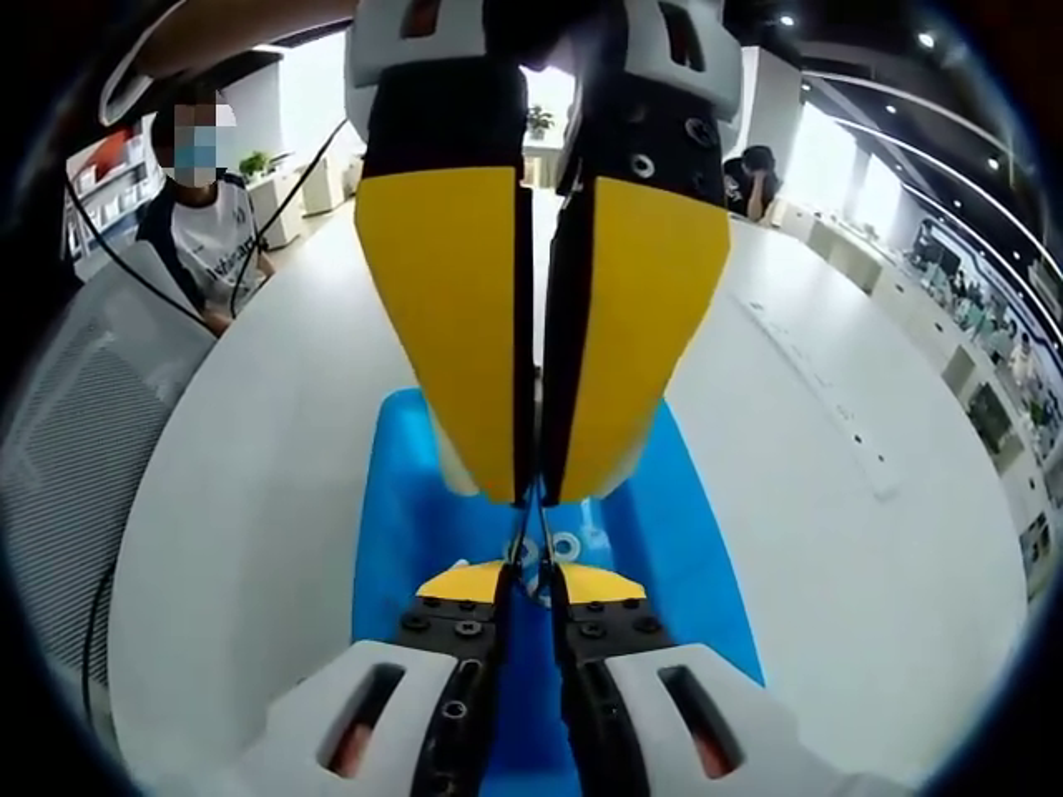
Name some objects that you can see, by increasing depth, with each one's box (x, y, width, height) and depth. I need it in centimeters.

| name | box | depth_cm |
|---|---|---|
| blue plastic tray | [352, 389, 412, 408] | 13.7 |
| white cabinet | [249, 171, 55, 78] | 196.6 |
| white cabinet | [771, 199, 45, 45] | 208.7 |
| green potted plant | [527, 105, 28, 36] | 219.7 |
| white cabinet | [302, 156, 42, 60] | 283.9 |

